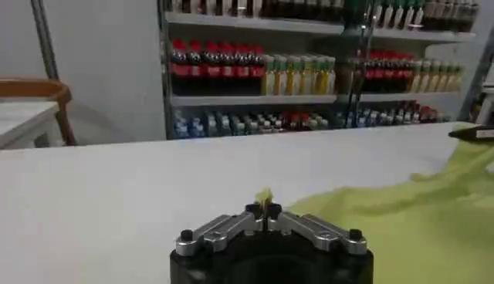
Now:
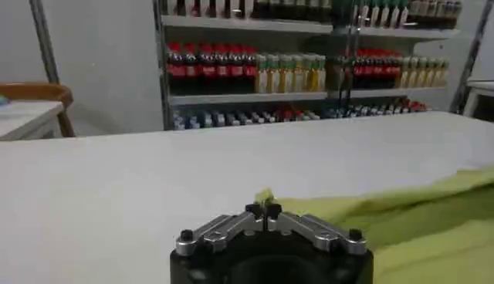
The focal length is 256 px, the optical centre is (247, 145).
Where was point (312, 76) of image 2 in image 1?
[321, 79]
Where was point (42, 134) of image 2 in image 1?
[36, 136]
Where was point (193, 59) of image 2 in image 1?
[197, 58]
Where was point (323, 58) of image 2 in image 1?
[333, 60]
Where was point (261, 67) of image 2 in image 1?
[268, 68]
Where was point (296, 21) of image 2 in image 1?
[305, 20]
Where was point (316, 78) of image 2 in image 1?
[325, 80]
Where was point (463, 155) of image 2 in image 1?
out of view
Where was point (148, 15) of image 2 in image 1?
[152, 12]
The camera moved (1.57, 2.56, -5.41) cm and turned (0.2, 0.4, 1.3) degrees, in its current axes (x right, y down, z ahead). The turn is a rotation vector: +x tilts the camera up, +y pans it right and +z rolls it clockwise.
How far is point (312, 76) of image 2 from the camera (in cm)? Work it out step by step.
Match in image 1: (321, 79)
Lens distortion: small
Without the rotation = (321, 79) rotated by (-0.2, -0.4, -1.3) degrees = (318, 78)
Disparity in x = 318 - 312 = 6 px, too small to triangulate
Estimated depth ≈ 143.7 cm
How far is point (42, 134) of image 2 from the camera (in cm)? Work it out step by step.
Match in image 1: (36, 136)
Lens distortion: small
Without the rotation = (36, 136) rotated by (-0.2, -0.4, -1.3) degrees = (33, 142)
Disparity in x = 33 - 42 = -9 px, too small to triangulate
Estimated depth ≈ 70.5 cm
